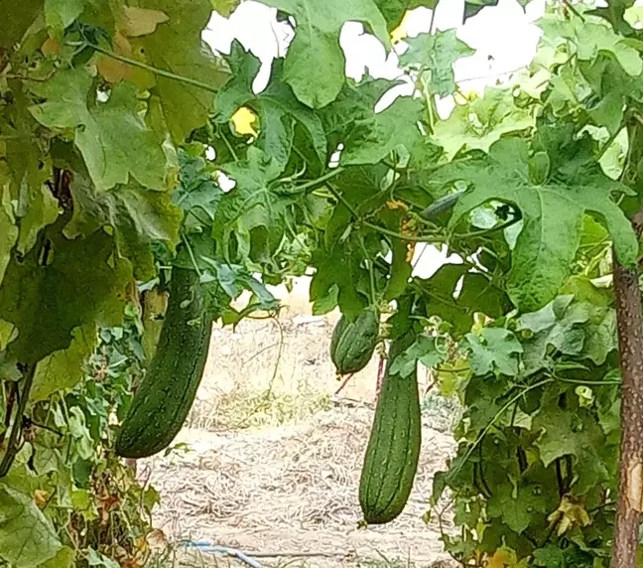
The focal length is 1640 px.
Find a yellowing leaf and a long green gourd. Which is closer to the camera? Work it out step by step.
Yellowing leaf: at (102, 128), depth ≈ 159.9 cm
Long green gourd: at (170, 371), depth ≈ 274.1 cm
Depths: 159.9 < 274.1
Closer to the camera: yellowing leaf
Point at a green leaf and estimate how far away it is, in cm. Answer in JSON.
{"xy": [541, 214], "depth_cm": 166.8}
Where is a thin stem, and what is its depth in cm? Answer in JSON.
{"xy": [152, 69], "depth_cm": 167.5}
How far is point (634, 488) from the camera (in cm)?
182.3
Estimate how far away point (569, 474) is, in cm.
281.4
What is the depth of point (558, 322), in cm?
264.5
